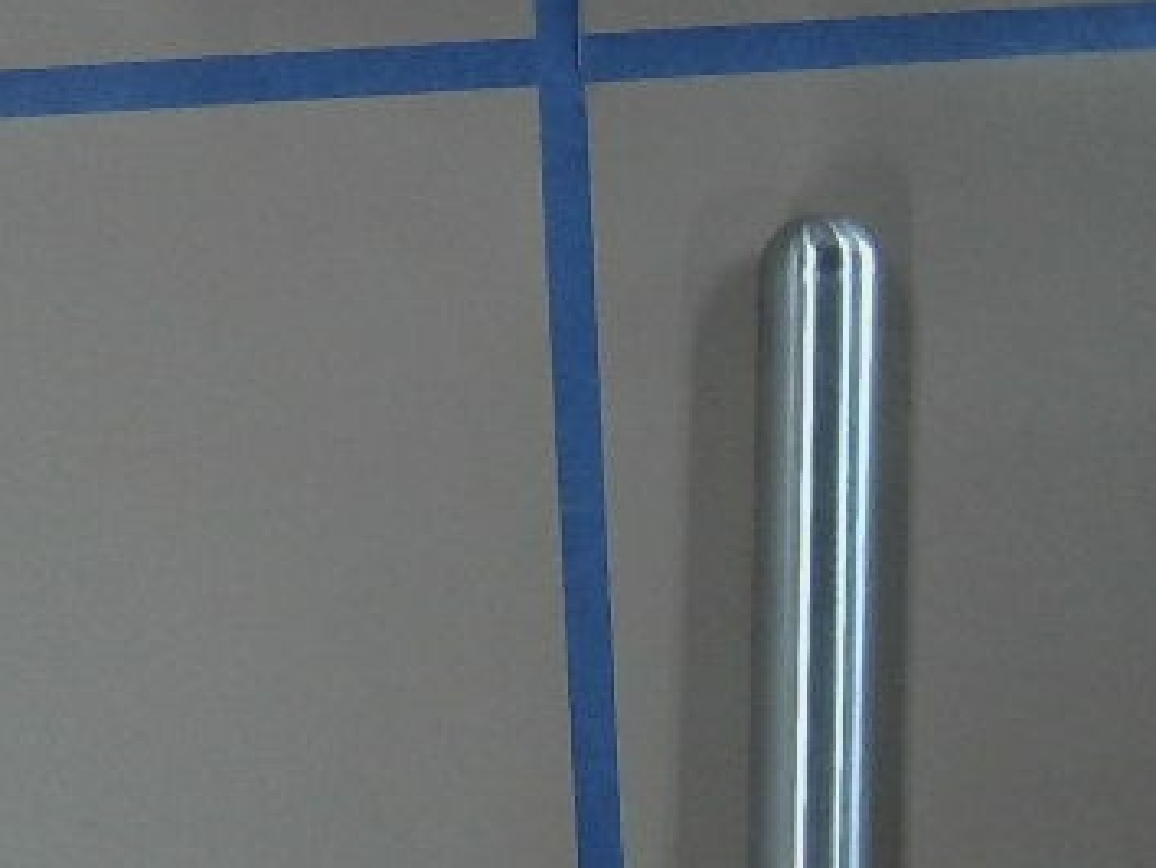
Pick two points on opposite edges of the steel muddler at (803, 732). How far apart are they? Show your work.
Physical size: about 2.5 cm
Opposite edges: (755, 732), (876, 732)
Size in pixels = 876 - 755 = 121 px
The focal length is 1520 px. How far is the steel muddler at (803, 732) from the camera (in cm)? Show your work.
Distance from the camera = focal length * physical size / size in pixels = 1520 * 2.5 / 121 = 31.4 cm
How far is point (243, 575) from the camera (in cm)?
32.6
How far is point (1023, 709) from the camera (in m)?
0.33
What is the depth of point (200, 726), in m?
0.33
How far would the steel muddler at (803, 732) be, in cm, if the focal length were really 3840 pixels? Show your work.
Distance from the camera = focal length * physical size / size in pixels = 3840 * 2.5 / 121 = 79.3 cm
